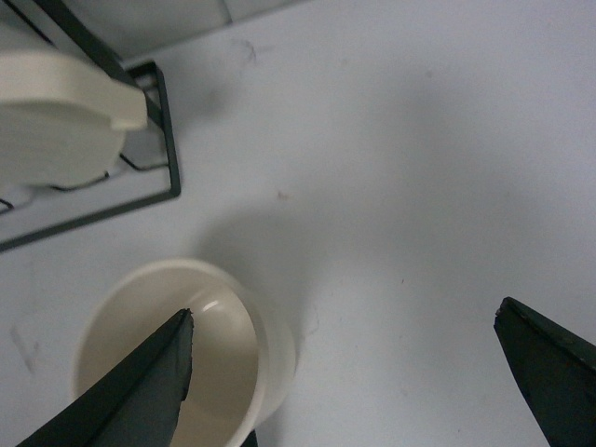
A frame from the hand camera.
[request] Work out which of the surface at <20, 140> and the surface at <408, 216> is closer to the camera.
[reply] The surface at <20, 140> is in front.
[request] depth from camera for the surface at <229, 78>
[reply] Estimated at 31.4 cm.
[request] Which one is farther, camera-wise: the surface at <107, 128> or the surface at <18, 403>?
[reply] The surface at <18, 403> lies farther out.
[request] how far away is the surface at <408, 216> from the surface at <544, 61>
[reply] Straight line: 15.8 cm.
[request] i need the depth for the surface at <465, 201>
[reply] I'd say 24.9 cm.
[request] Measure how far the surface at <465, 201> and the surface at <107, 128> are from each other.
[reply] Approximately 22.7 cm.
